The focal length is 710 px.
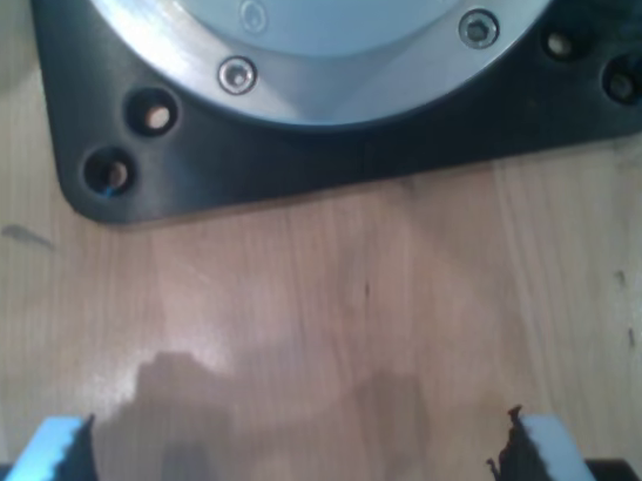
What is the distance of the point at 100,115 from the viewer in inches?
6.73

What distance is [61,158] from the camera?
0.171 m

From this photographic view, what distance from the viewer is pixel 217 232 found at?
175mm

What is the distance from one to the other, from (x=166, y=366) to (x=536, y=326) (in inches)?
3.54

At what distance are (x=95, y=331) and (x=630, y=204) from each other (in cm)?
13.3

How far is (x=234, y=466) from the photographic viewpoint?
17.2 cm

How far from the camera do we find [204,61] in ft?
0.509

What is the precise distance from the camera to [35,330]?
6.86 inches

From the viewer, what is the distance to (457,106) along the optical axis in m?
0.158

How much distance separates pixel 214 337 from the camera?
17.4 cm

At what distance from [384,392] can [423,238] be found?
0.038m

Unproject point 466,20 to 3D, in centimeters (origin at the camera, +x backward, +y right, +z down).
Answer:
(-13.0, 2.6, -4.0)

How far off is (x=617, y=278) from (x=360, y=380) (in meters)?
0.066

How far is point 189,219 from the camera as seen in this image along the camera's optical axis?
6.89 inches

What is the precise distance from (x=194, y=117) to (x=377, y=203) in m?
0.049

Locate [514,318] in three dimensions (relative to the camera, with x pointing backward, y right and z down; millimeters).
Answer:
(-173, 47, 19)

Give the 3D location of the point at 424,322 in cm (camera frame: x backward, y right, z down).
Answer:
(-17.3, 2.5, 2.0)

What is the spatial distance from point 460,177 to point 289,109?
0.048 meters
